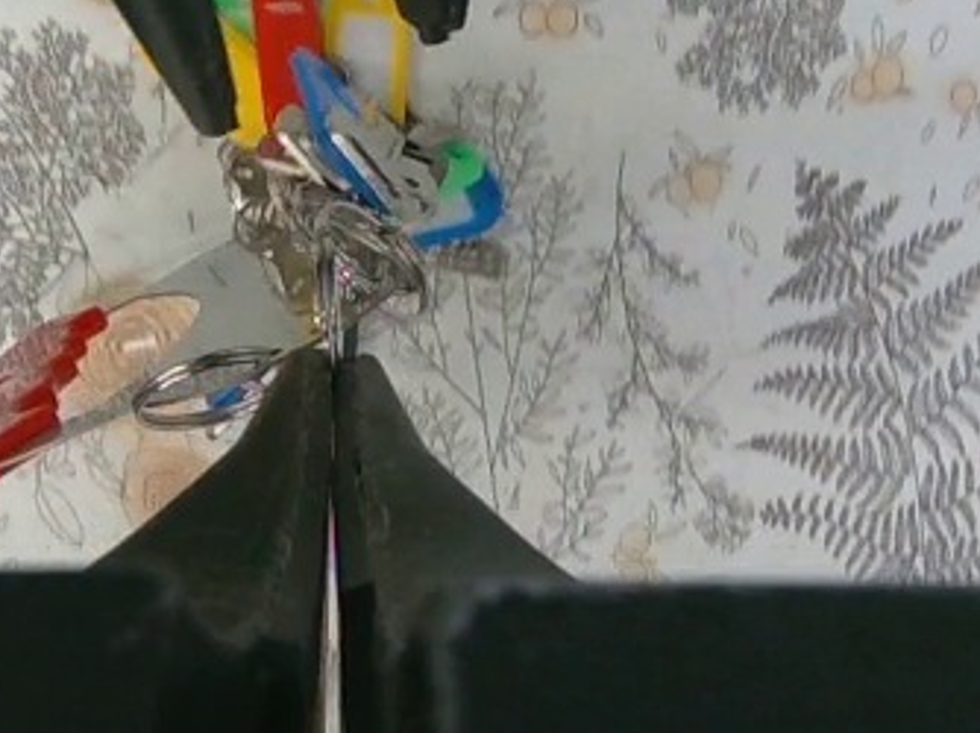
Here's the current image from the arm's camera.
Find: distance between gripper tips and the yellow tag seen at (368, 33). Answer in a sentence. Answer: The gap from the gripper tips to the yellow tag seen at (368, 33) is around 0.170 m.
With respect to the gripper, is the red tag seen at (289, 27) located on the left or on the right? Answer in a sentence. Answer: To reach the red tag seen at (289, 27), the hand has to go left.
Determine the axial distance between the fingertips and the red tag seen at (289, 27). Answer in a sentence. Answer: Measured along the approach axis, the fingertips are short of the red tag seen at (289, 27) by 0.144 m.
